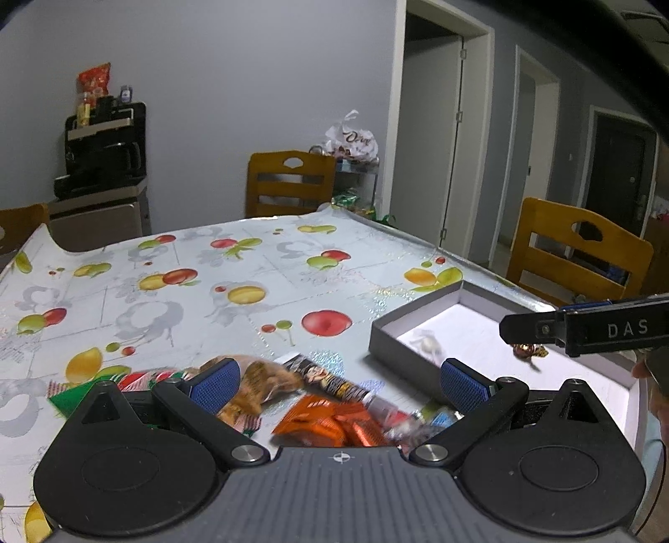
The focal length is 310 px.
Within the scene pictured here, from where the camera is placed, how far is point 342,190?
1604 millimetres

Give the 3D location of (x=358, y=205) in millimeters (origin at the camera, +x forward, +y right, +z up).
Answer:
(1625, 83, 426)

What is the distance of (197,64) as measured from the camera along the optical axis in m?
1.055

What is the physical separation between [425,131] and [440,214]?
76.6 cm

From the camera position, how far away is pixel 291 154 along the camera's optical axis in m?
1.376

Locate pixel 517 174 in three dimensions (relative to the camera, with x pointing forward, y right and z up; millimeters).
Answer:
(2744, 1821, 1158)

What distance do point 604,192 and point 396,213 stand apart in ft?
9.082

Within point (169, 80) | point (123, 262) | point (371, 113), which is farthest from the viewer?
point (371, 113)

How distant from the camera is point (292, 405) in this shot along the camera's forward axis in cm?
25.9

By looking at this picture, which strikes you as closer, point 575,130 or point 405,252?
point 405,252

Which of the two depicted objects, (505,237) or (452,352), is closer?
(452,352)

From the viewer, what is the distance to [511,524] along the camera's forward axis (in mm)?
33

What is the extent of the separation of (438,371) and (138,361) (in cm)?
30.4

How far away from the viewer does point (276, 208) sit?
1.480m

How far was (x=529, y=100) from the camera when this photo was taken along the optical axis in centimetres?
244.9

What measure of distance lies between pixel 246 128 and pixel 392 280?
1234 mm

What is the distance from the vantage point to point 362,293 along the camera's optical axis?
455 millimetres

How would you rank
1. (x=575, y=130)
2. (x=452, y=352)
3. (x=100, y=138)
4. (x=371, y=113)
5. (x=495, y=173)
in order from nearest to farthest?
(x=452, y=352) → (x=100, y=138) → (x=371, y=113) → (x=495, y=173) → (x=575, y=130)

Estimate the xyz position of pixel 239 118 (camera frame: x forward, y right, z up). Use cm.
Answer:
(127.8, -49.2, 79.8)

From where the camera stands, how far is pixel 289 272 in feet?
1.653

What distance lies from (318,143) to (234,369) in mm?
1595

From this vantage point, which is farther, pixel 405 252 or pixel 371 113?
pixel 371 113

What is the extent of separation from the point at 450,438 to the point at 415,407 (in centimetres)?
21.8
